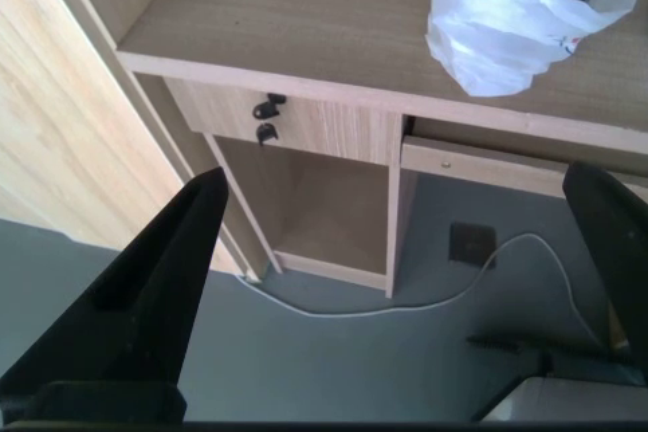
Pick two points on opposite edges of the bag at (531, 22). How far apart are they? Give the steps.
Real size ≈ 16.2 cm
Opposite edges: (428, 22), (613, 22)
Size in the image = 613 - 428 = 185 px
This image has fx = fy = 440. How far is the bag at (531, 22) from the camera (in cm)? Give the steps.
Depth = focal length × real size / size in the image = 440 × 16.2 / 185 = 38.5 cm
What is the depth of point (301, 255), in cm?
101.7
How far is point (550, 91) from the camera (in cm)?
43.6
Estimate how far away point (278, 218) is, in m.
1.00
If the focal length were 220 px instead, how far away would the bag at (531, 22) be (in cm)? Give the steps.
Depth = focal length × real size / size in the image = 220 × 16.2 / 185 = 19.3 cm
